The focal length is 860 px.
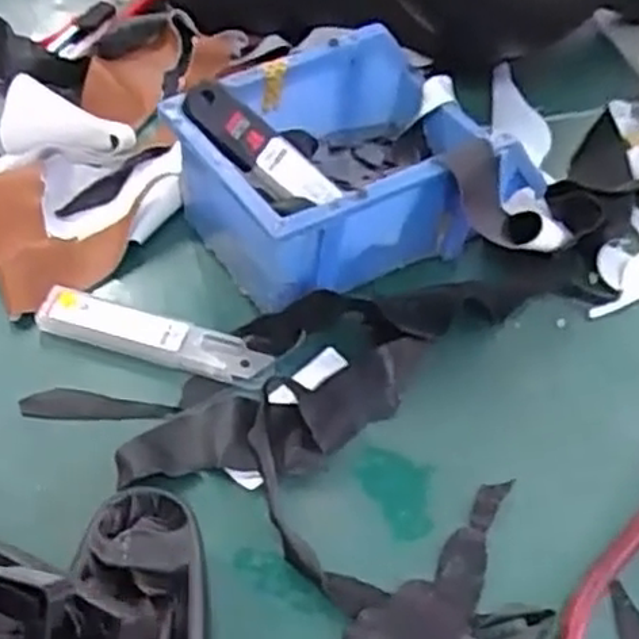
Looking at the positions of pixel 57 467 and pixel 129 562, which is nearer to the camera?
pixel 129 562

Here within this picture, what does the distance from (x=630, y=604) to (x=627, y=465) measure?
0.073 m

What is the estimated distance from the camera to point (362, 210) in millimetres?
430

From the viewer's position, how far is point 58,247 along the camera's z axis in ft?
1.562

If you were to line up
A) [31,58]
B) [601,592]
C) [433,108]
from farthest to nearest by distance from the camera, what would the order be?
[31,58] > [433,108] > [601,592]

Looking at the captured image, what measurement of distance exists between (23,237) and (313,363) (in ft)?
0.585

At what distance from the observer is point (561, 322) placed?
0.484m

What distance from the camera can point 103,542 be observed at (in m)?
0.331

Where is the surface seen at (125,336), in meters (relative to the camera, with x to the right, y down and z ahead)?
(-0.101, 0.009, 0.442)

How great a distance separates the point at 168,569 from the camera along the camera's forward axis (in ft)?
1.073

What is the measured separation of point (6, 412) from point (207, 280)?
136 millimetres

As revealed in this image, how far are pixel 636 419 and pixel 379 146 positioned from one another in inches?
8.35

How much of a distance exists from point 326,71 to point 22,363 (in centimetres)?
23.6

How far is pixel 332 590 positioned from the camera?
364 millimetres

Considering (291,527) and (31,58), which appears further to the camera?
(31,58)

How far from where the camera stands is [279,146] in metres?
0.466

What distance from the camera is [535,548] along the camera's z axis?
1.280ft

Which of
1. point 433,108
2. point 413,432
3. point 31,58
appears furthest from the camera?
point 31,58

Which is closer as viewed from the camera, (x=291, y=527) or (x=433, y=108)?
(x=291, y=527)

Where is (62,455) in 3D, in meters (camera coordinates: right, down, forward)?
(-0.124, 0.065, 0.401)

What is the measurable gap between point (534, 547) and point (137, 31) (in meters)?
0.431

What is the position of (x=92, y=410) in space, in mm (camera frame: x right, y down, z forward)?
(-113, 45, 420)

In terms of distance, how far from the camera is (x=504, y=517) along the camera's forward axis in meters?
0.402
